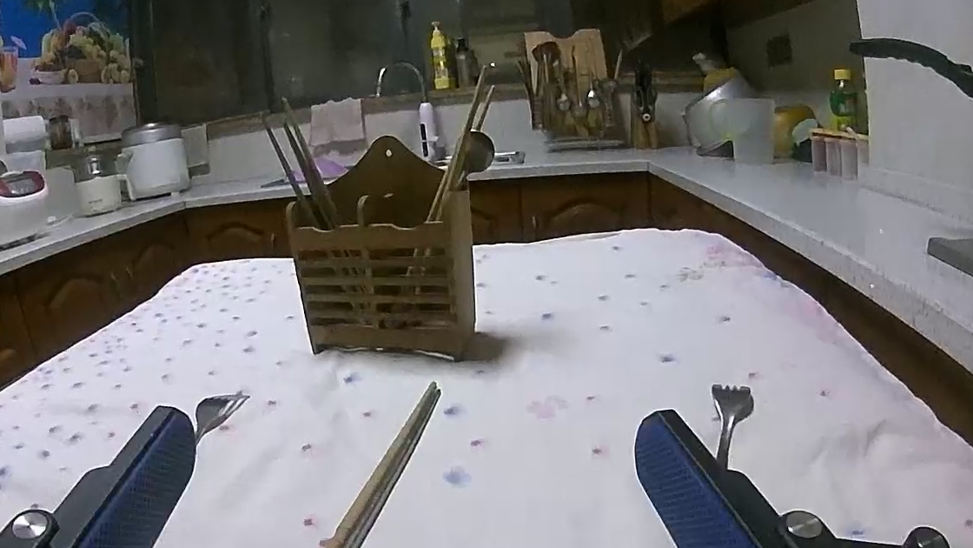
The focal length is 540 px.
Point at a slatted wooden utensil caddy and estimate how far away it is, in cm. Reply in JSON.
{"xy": [388, 282], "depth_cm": 44.5}
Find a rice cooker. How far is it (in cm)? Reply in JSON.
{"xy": [151, 164], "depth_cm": 181.0}
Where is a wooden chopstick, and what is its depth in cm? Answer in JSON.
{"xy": [383, 478], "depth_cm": 29.2}
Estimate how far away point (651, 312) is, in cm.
47.6
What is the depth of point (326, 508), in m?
0.27
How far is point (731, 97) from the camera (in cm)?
120.4
